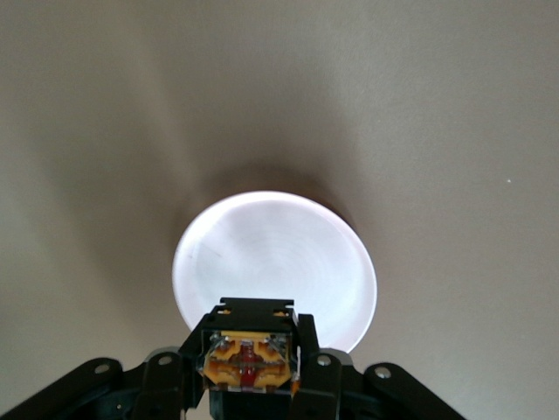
1. I'd like to know the distance between the spot at (473, 271) and the orange switch at (248, 360). Report lengths in centimetres.
25.0 cm
2. I'd like to know the distance between the spot at (176, 255) and the pale pink plate at (275, 255). Report lengths in centimetres.
9.1 cm
3. I'd like to know the distance between the spot at (307, 43) and the spot at (95, 103). Report lengths in centimetres.
19.2 cm
4. I'd like to know the distance between the spot at (498, 35) and the spot at (389, 164). Report lengths in centimetres.
11.6 cm
5. Is the camera more than 18 cm away from the pale pink plate at (275, 255)?
yes
6. In terms of distance to the camera, which is greater: the spot at (203, 115) or the orange switch at (248, 360)?
the spot at (203, 115)
7. Say which is more distant from the camera: the spot at (498, 35) or the spot at (473, 271).
the spot at (473, 271)
